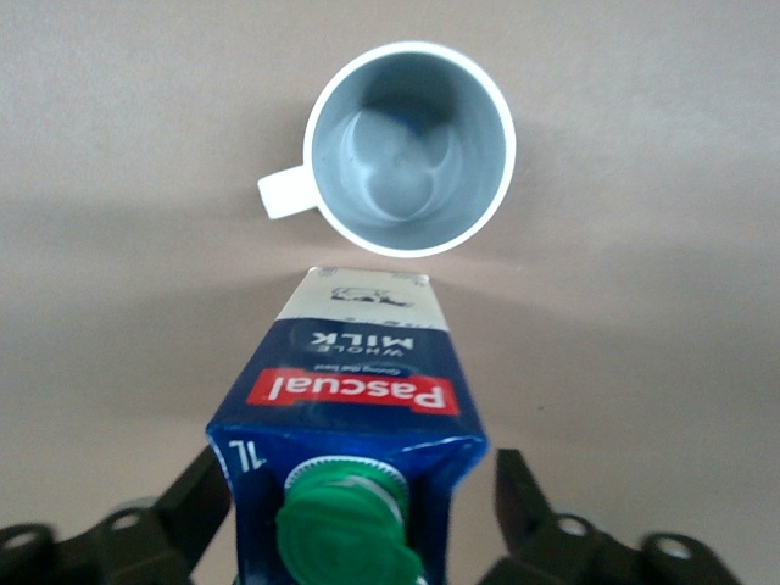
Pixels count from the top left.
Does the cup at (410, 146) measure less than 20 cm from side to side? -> Yes
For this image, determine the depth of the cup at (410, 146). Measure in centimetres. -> 27.3 cm
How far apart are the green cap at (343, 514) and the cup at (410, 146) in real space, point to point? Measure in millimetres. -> 215 mm
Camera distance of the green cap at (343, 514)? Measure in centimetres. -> 11.0 cm
